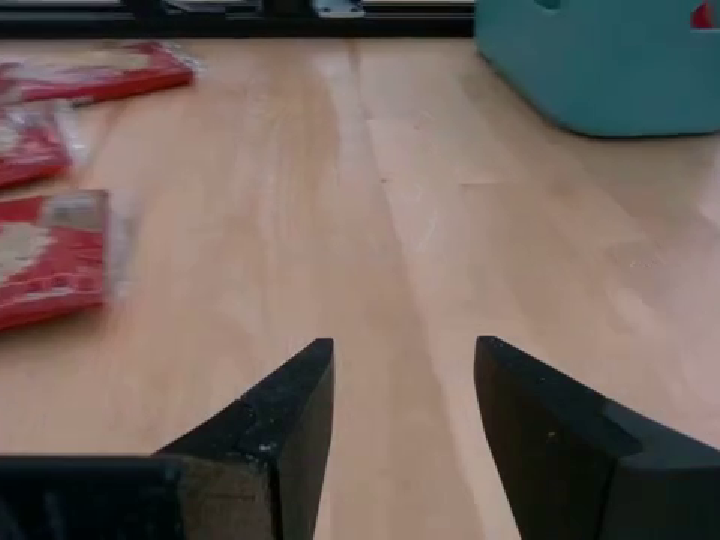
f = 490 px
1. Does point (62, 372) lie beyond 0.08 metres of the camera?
Yes
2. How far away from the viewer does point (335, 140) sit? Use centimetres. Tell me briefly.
In this image, the depth of point (335, 140) is roughly 34.7 centimetres.
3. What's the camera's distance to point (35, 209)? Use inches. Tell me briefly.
The z-distance from the camera to point (35, 209) is 9.8 inches.
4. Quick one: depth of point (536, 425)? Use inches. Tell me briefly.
Measured from the camera, point (536, 425) is 3.0 inches away.
